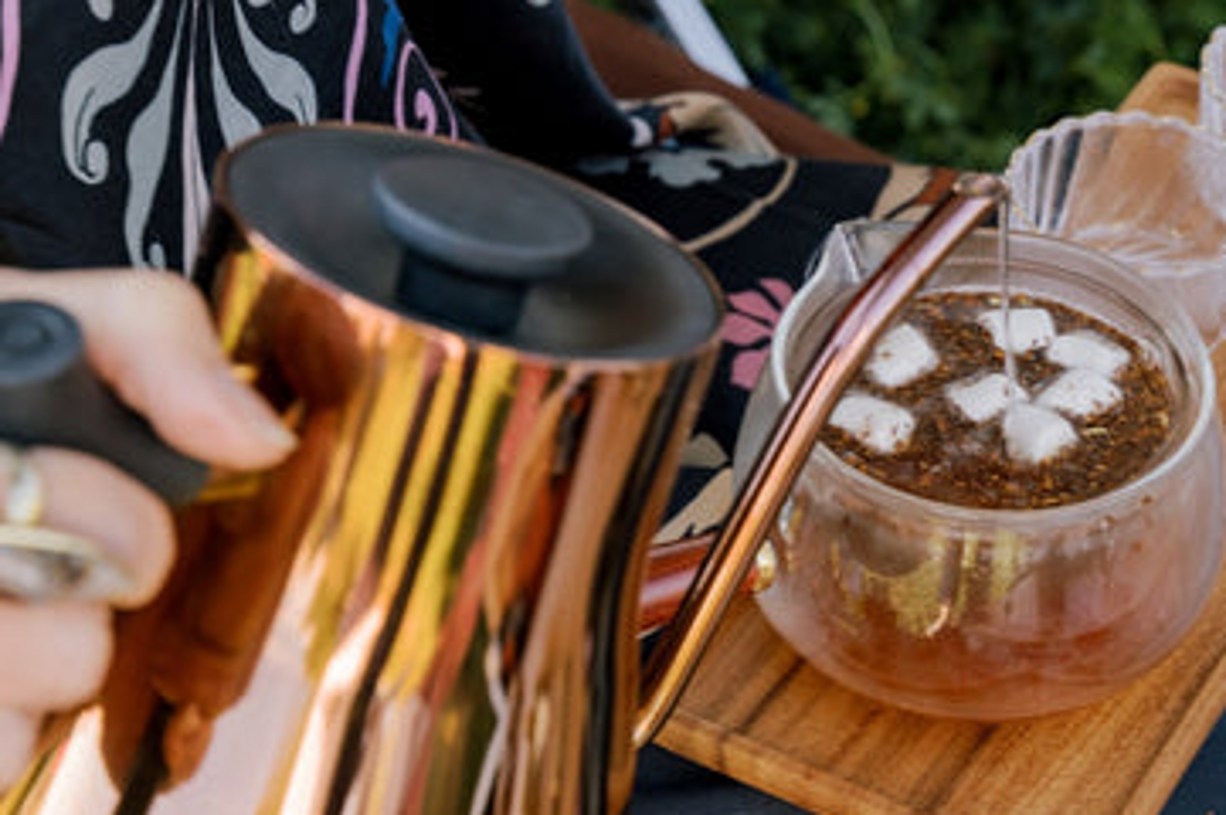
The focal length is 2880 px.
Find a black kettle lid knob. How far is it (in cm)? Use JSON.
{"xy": [477, 236], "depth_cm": 49.7}
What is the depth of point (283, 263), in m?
0.503
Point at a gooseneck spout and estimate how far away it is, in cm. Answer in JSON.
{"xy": [799, 439], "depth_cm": 62.2}
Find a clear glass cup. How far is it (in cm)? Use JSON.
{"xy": [996, 565], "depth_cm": 67.9}
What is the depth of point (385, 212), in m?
0.503
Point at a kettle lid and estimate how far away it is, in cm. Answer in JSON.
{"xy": [470, 242], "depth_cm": 49.6}
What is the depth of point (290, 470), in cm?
52.1
